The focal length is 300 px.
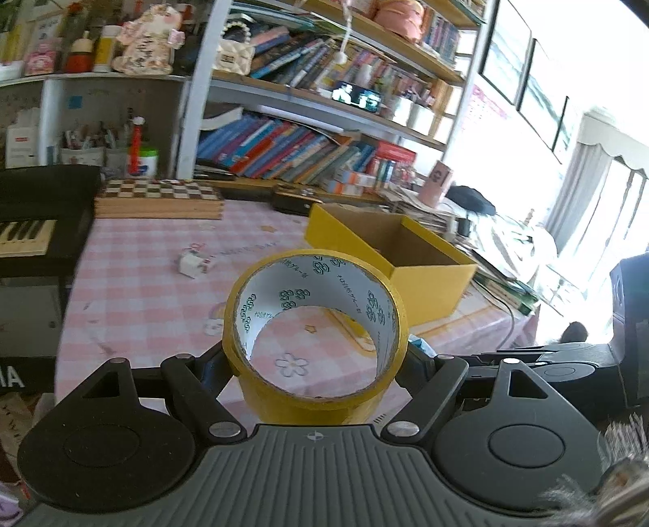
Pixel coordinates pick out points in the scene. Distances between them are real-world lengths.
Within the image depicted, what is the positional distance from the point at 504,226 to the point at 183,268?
7.111 ft

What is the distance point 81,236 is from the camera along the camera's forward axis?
423mm

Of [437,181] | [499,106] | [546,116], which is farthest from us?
[546,116]

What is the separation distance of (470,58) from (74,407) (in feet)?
4.60

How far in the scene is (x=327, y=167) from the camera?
3.211 feet

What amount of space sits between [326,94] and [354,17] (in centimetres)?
26.7

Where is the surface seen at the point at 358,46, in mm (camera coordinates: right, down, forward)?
(145, -717, 775)

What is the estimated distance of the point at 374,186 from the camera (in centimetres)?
107.7

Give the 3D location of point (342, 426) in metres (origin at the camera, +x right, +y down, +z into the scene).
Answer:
(0.006, 0.035, 0.061)

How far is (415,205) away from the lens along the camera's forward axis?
948 mm

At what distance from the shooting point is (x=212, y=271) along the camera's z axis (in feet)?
1.53

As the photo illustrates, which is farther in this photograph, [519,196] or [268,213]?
[519,196]

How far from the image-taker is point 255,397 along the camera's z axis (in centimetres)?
10.8

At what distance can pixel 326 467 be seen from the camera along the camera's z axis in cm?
4.9

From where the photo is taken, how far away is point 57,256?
35.7 cm

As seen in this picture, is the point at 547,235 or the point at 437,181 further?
the point at 547,235

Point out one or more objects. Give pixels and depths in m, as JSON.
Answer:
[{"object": "pink checked table", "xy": [142, 284], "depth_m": 0.387}, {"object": "yellow tape roll", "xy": [315, 330], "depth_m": 0.413}, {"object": "yellow box", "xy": [430, 284], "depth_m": 0.433}]

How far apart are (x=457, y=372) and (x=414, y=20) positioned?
104.2 centimetres
